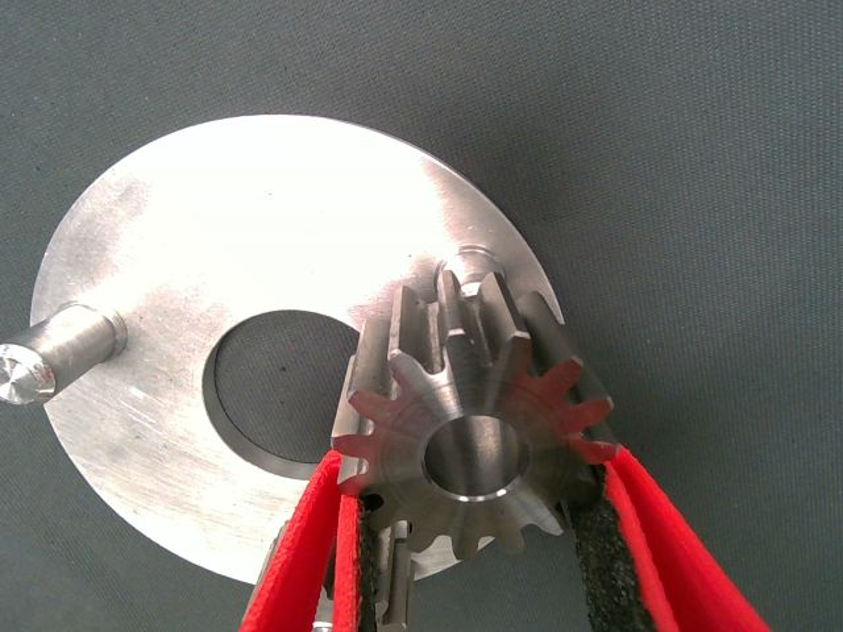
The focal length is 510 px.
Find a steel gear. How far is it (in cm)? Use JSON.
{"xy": [461, 424], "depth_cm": 7.8}
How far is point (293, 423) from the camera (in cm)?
14.2
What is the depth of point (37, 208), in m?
0.121
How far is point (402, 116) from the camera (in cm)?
11.2
